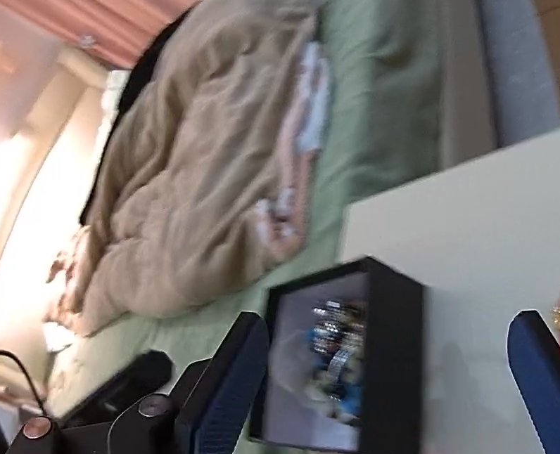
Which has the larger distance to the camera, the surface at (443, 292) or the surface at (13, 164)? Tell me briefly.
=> The surface at (13, 164), I'd say.
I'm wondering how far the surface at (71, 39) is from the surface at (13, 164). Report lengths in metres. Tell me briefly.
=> Looks like 0.746 m.
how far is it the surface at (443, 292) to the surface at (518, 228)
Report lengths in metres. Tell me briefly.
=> Approximately 0.063 m.
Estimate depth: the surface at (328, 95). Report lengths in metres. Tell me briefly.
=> Roughly 0.526 m.
